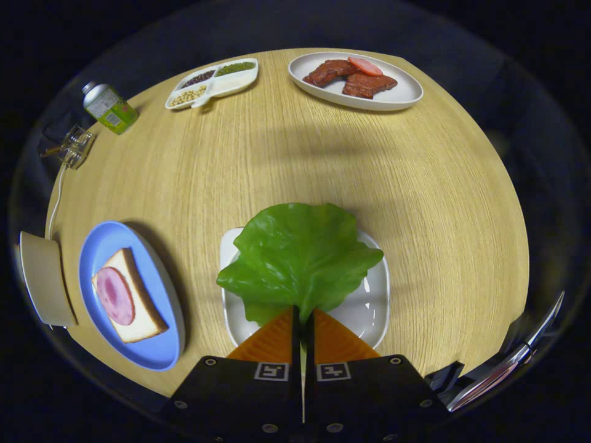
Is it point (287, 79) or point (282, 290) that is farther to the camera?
point (287, 79)

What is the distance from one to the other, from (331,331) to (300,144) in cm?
19.8

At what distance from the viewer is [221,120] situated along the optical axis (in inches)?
8.79

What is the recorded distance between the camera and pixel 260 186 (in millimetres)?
195

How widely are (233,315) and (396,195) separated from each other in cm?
20.4

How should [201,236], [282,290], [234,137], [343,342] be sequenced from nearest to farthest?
[343,342]
[282,290]
[201,236]
[234,137]

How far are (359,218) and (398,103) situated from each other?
0.173 m

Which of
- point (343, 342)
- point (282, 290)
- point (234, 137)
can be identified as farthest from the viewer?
point (234, 137)

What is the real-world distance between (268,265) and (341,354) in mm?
87

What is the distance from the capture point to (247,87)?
0.781ft

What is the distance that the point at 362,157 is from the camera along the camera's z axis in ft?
0.636

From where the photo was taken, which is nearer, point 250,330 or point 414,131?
point 250,330

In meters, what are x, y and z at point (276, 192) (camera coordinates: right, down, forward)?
(-0.018, -0.032, 0.193)

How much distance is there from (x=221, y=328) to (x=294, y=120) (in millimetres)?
272

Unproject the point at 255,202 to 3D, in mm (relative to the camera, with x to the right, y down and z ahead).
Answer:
(-39, -21, 192)

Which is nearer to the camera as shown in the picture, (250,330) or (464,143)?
(250,330)

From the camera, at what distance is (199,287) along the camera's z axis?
0.173 m

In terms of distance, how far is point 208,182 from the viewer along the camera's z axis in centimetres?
20.1

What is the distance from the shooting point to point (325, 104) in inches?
8.46

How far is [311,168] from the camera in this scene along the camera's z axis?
0.196 metres

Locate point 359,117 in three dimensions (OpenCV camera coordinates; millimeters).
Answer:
(75, -146, 207)

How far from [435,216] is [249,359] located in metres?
0.213

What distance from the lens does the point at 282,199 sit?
7.51 inches
